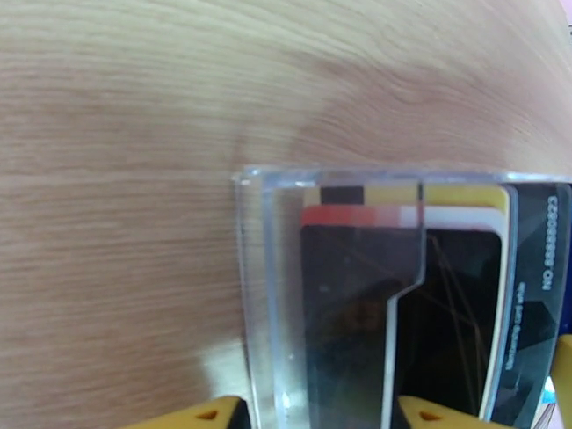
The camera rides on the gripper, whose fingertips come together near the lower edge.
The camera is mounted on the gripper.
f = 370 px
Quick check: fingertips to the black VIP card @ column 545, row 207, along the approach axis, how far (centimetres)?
2.2
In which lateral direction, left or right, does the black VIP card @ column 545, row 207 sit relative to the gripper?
right
